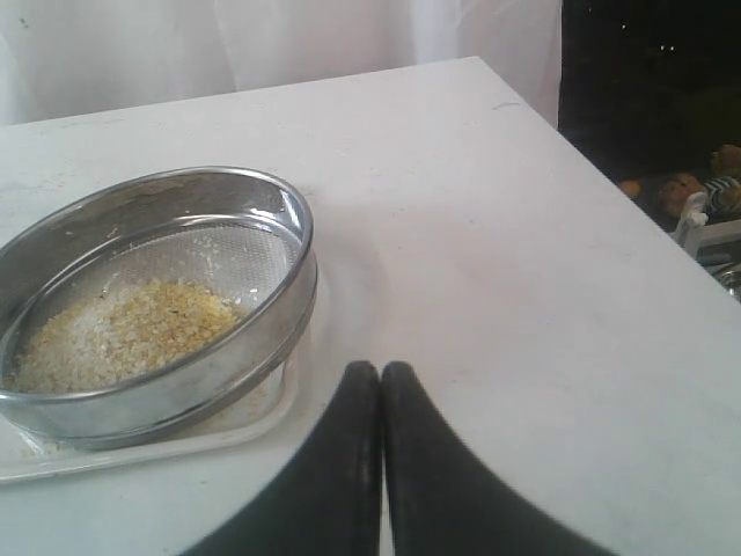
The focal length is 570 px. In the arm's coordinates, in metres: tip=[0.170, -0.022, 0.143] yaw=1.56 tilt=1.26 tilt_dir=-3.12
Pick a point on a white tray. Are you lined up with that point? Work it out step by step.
White tray: pixel (71, 453)
Spot straight below the gripper: below the picture
Gap right in the picture ≈ -0.164 m
Gap up in the picture ≈ 0.097 m
Picture right, in the arm's axes = (cos(yaw), sin(yaw)) = (cos(1.56), sin(1.56)) = (0.011, 1.000)
Picture up, in the arm's axes = (-sin(yaw), cos(yaw)) = (-1.000, 0.011)
Move = gap right × picture right + gap up × picture up = -0.164 × (0.011, 1.000) + 0.097 × (-1.000, 0.011) = (-0.099, -0.163) m
New position = tip + move = (0.170, -0.022) + (-0.099, -0.163) = (0.071, -0.185) m
Length of the move = √((-0.099)² + (-0.163)²) = 0.191 m
Lined up (within 0.02 m)? 0.191 ≥ 0.02, so no
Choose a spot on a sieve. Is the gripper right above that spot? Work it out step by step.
Sieve: pixel (151, 304)
Spot straight below the gripper: below the picture
Gap right in the picture ≈ -0.148 m
Gap up in the picture ≈ 0.195 m
Picture right, in the arm's axes = (cos(yaw), sin(yaw)) = (cos(1.56), sin(1.56)) = (0.011, 1.000)
Picture up, in the arm's axes = (-sin(yaw), cos(yaw)) = (-1.000, 0.011)
Move = gap right × picture right + gap up × picture up = -0.148 × (0.011, 1.000) + 0.195 × (-1.000, 0.011) = (-0.197, -0.146) m
New position = tip + move = (0.170, -0.022) + (-0.197, -0.146) = (-0.027, -0.168) m
Length of the move = √((-0.197)² + (-0.146)²) = 0.245 m
Lined up (within 0.02 m)? 0.245 ≥ 0.02, so no
